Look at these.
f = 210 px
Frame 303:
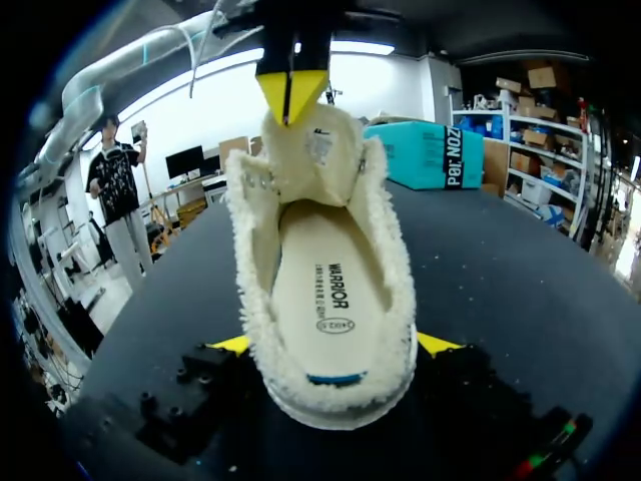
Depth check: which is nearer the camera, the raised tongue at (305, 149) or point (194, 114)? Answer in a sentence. The closer one is the raised tongue at (305, 149).
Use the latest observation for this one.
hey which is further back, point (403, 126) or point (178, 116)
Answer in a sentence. Point (178, 116) is the farther one.
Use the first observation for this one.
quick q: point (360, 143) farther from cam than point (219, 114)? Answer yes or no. no
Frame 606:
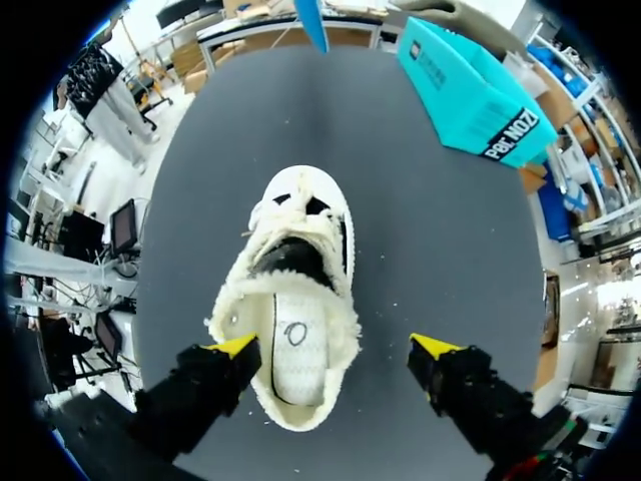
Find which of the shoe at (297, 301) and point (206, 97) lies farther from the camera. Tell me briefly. Farther: point (206, 97)
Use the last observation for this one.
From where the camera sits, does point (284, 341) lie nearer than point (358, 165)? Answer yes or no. yes
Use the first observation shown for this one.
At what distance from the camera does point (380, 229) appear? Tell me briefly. Approximately 9.7 cm.
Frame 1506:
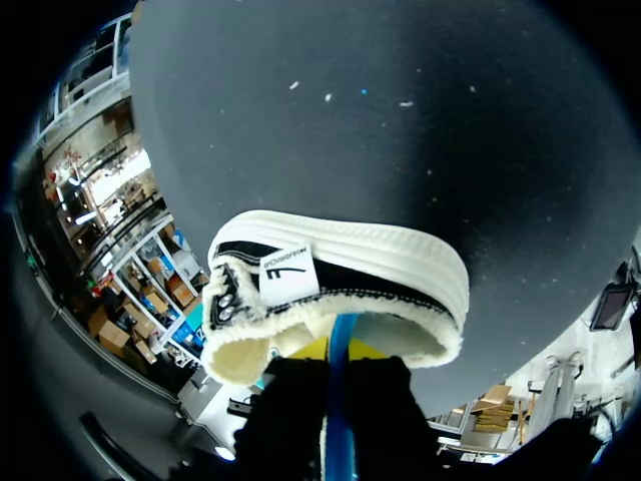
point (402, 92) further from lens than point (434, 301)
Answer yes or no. no
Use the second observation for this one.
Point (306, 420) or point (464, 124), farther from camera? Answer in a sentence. Point (464, 124) is farther.
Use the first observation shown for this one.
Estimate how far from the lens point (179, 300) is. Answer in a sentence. The depth is 15.8 cm.
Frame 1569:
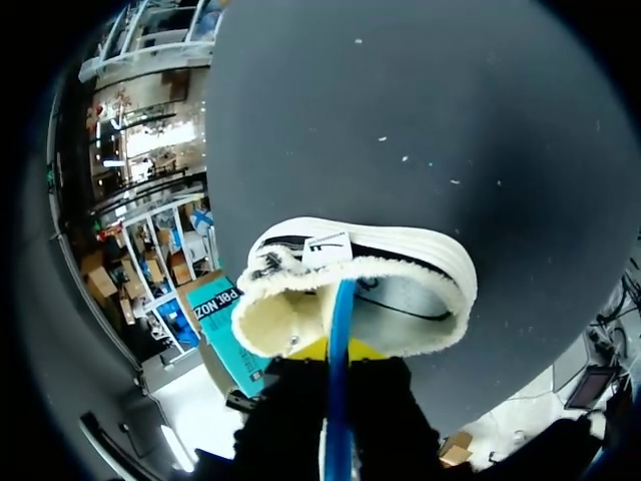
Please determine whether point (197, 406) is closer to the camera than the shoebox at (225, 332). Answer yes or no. no
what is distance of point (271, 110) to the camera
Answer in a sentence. The depth is 20.1 cm.
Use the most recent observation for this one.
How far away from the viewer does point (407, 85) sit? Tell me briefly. Estimated at 10.5 cm.
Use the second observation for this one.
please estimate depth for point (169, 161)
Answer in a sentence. Its depth is about 24.6 cm.
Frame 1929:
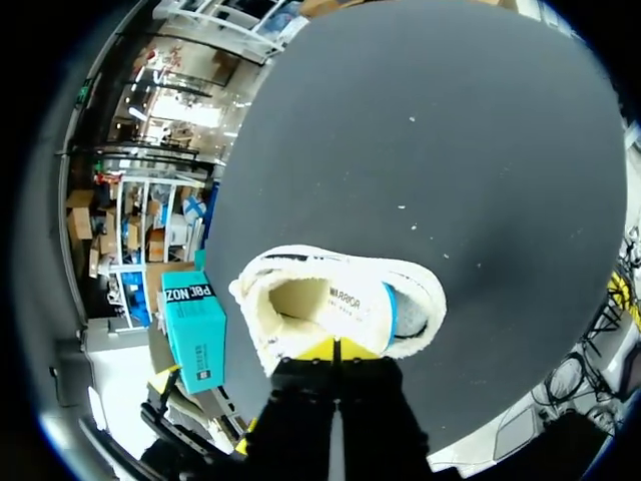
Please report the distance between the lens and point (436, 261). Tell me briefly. About 16.7 cm.
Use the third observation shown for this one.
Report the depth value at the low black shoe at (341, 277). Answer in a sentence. Its depth is about 11.2 cm.
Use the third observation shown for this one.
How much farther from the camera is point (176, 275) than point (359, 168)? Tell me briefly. About 214.4 cm further away.
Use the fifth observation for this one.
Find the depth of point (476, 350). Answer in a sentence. I'd estimate 14.0 cm.
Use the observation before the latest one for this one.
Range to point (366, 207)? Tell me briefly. About 17.3 cm from the camera.
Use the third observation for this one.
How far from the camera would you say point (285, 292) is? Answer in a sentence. I'd say 11.4 cm.
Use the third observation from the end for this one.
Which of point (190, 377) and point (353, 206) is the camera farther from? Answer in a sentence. I'd go with point (190, 377).
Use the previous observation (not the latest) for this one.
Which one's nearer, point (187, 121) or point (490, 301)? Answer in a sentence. It's point (490, 301).
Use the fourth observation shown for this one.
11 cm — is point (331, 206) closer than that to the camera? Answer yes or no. no
